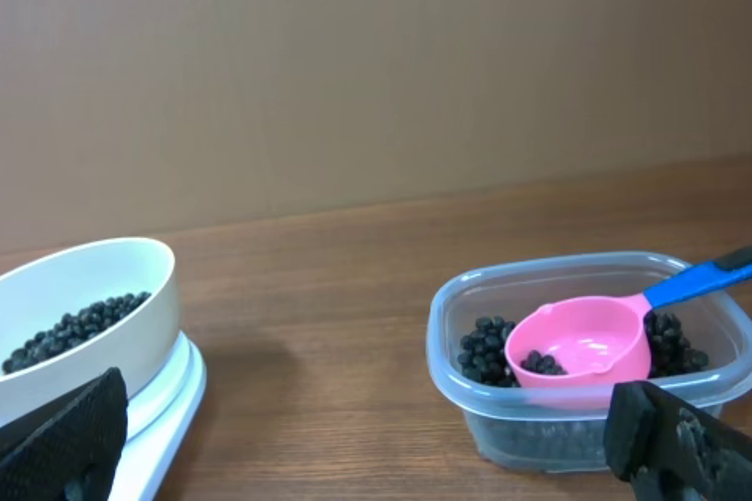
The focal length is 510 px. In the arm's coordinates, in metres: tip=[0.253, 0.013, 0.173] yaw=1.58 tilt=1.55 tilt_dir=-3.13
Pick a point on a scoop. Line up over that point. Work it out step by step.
Scoop: pixel (585, 328)
Spot straight below the gripper: below the image
Error right in the image: about 0.097 m
Error up in the image: about 0.163 m
Image right, in the arm's axes = (cos(yaw), sin(yaw)) = (cos(1.58), sin(1.58)) = (-0.009, 1.000)
Image up, in the arm's axes = (-sin(yaw), cos(yaw)) = (-1.000, -0.009)
Move = error right * image right + error up * image up = 0.097 * (-0.009, 1.000) + 0.163 * (-1.000, -0.009) = (-0.164, 0.096) m
Target = tip + move = (0.253, 0.013) + (-0.164, 0.096) = (0.089, 0.109) m
Distance to move = sqrt((-0.164)^2 + 0.096^2) = 0.190 m
Already lined up (within 0.02 m)? 0.190 >= 0.02, so no
